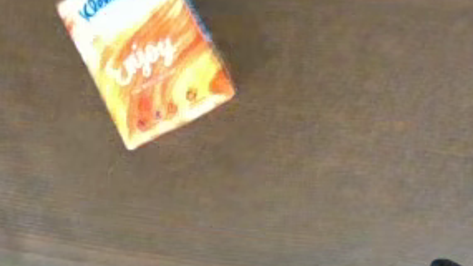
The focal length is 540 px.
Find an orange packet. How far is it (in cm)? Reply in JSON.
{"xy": [131, 20], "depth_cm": 23.6}
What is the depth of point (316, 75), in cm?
24.8
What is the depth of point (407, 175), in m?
0.243
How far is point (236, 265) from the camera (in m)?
0.261
